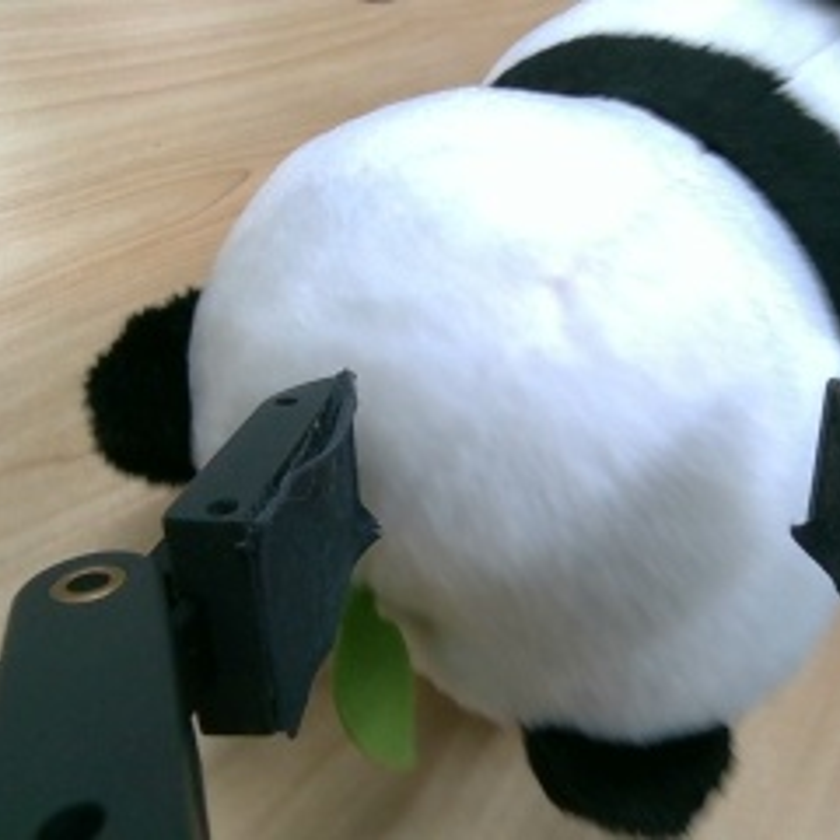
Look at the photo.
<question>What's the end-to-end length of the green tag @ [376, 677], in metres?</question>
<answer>Roughly 0.024 m.</answer>
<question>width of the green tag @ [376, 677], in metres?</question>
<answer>Roughly 0.014 m.</answer>
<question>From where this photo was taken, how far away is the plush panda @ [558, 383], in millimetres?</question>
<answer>Roughly 123 mm.</answer>
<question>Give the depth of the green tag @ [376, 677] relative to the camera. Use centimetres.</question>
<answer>Roughly 12.8 cm.</answer>
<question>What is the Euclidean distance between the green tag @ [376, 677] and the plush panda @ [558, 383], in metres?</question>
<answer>Roughly 0.058 m.</answer>
